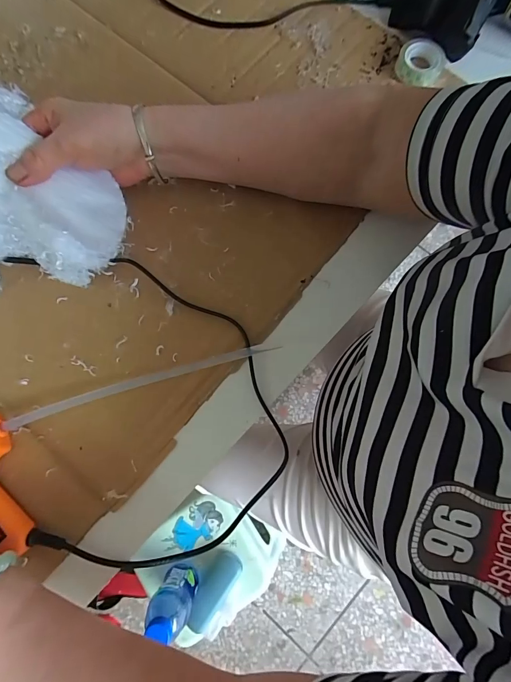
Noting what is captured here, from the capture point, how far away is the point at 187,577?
684 mm

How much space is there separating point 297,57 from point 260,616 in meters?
1.213

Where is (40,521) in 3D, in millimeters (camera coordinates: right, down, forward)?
(-175, 147, 285)

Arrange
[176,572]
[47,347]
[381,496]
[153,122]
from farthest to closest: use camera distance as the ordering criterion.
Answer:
[176,572] → [47,347] → [153,122] → [381,496]

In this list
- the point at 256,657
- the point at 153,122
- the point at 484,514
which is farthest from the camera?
the point at 256,657

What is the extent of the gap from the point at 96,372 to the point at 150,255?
117 mm

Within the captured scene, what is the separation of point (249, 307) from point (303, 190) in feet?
0.384

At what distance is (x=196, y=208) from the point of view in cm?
33.6

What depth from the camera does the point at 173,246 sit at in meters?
0.329

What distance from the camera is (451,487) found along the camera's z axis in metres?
0.191

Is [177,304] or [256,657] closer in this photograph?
[177,304]

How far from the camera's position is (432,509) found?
0.190 metres

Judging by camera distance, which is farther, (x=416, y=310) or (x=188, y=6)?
(x=188, y=6)

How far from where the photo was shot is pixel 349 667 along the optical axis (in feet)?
3.093

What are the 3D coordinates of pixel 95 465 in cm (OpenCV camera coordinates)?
(-13.3, 10.3, 29.1)

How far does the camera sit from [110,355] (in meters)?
0.308

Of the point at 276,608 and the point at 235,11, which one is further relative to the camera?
the point at 276,608

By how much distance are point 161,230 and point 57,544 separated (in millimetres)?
278

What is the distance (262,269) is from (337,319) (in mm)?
125

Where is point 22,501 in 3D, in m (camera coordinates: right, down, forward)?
(-0.191, 0.132, 0.287)

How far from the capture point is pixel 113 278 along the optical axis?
12.60 inches

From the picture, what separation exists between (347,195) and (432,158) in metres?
0.076

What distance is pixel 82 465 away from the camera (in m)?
0.292
